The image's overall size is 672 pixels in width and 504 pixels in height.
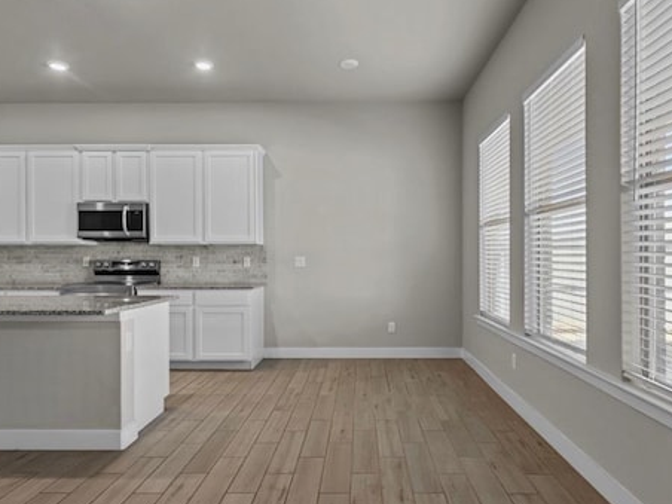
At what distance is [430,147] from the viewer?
5.76 meters

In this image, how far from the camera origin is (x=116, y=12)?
3764mm

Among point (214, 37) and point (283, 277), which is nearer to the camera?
point (214, 37)

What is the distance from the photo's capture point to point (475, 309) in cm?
511

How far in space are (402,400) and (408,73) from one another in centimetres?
300

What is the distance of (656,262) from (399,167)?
3932 mm

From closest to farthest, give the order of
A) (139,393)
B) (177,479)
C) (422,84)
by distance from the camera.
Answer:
(177,479) < (139,393) < (422,84)

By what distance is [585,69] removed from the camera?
2.60 m

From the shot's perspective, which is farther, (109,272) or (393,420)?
(109,272)

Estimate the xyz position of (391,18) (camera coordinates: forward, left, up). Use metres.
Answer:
(3.78, -0.41, 1.71)

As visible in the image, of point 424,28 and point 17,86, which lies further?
point 17,86

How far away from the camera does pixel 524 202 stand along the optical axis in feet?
11.8

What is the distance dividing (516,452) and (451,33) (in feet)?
10.1

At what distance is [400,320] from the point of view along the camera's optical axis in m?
5.74

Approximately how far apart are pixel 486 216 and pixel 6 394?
387cm

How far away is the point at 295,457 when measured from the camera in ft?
9.67

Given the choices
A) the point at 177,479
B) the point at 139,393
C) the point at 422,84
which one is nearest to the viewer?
the point at 177,479

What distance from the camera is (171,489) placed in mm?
2555

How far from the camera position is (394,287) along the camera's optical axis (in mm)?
5762

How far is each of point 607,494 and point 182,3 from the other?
387 cm

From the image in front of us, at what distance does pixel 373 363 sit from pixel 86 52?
3.96m

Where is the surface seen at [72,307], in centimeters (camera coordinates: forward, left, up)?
(316, 158, -33)

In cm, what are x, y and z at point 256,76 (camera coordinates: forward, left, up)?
(500, 76, 168)
